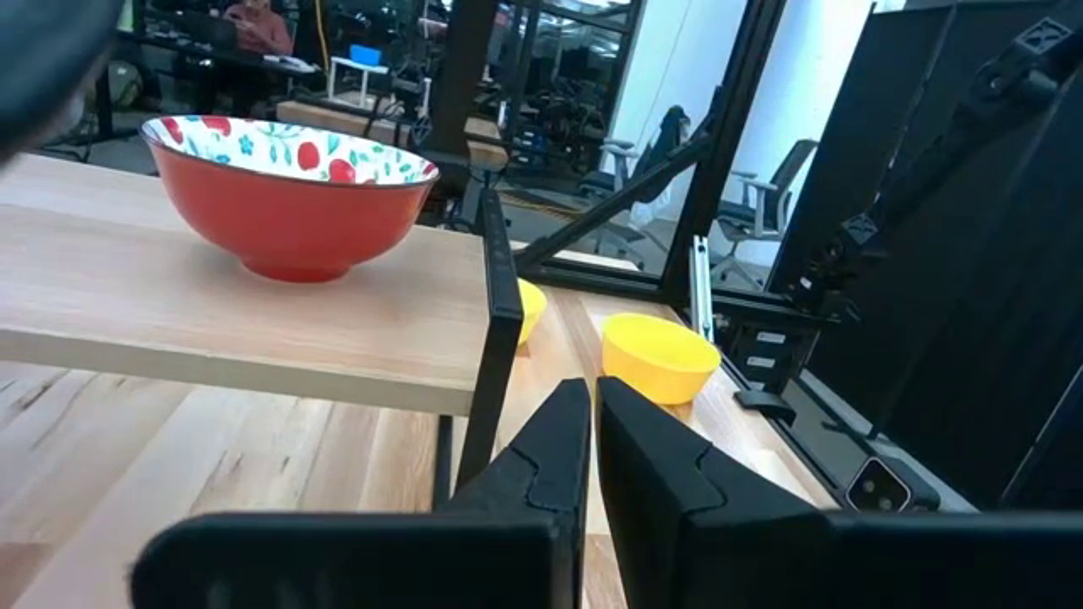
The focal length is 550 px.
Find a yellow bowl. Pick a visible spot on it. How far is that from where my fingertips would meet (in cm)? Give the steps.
Where the fingertips would meet: at (596, 405), depth ≈ 11.0 cm
Yellow bowl: at (674, 371), depth ≈ 49.7 cm
Forward = object depth - fingertip depth = 49.7 - 11.0 = 38.7 cm
Right of the fingertips ≈ 10.7 cm
Down from the fingertips ≈ 3.7 cm
Total distance = √(forward² + right² + down²) = √(38.7² + 10.7² + 3.7²) = 40.3 cm
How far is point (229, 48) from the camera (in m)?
3.353
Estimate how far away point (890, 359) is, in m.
2.336
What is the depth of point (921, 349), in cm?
220.1
